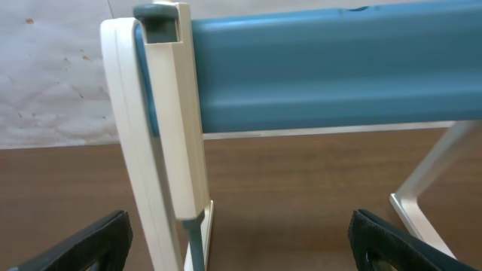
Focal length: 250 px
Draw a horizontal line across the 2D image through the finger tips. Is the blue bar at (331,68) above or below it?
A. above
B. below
A
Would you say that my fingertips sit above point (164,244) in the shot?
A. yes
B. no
A
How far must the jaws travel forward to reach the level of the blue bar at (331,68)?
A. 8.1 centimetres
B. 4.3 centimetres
A
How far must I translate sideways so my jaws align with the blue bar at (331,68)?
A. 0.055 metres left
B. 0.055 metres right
B
